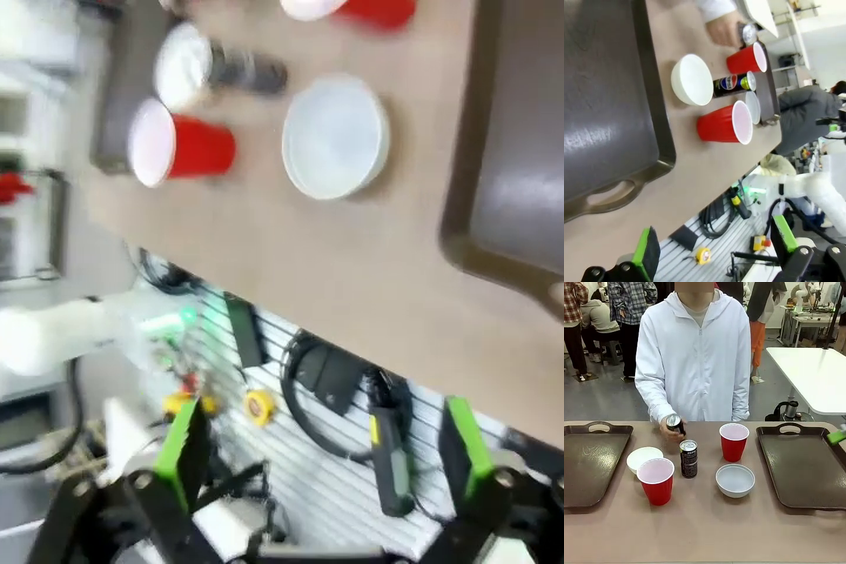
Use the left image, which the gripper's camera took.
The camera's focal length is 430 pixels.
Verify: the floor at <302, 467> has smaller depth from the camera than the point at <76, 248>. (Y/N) Y
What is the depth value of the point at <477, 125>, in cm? Around 31 centimeters.
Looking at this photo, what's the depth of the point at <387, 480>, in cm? Looks like 54 centimeters.
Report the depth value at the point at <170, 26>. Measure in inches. About 24 inches from the camera.
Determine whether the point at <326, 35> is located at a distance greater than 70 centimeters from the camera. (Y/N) N
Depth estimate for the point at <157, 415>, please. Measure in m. Roughly 1.04 meters from the viewpoint.
